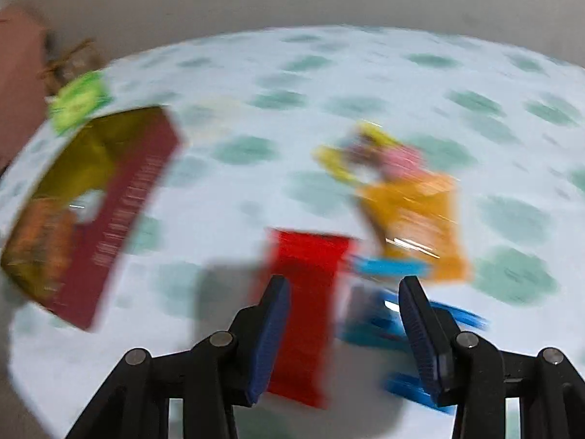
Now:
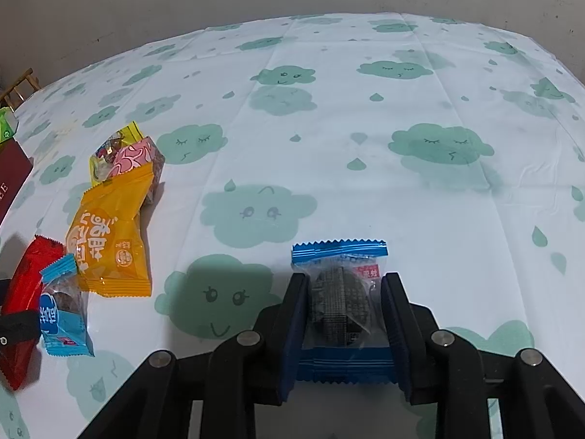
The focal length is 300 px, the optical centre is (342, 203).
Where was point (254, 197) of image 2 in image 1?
[514, 213]
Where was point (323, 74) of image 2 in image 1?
[505, 111]
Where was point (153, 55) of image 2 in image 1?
[297, 46]
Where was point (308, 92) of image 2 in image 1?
[505, 128]
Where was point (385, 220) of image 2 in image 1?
[583, 234]
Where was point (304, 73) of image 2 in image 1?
[490, 107]
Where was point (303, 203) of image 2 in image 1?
[543, 220]
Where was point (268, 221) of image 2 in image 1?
[529, 230]
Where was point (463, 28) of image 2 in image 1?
[571, 72]
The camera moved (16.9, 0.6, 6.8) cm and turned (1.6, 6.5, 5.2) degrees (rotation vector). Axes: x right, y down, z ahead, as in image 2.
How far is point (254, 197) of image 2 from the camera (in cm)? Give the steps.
Match in image 1: (514, 213)
Lens distortion: too large to triangulate
Estimated depth ≈ 16.8 cm
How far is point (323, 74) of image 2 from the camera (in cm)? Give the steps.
Match in image 1: (505, 111)
Lens distortion: too large to triangulate
Estimated depth ≈ 26.8 cm
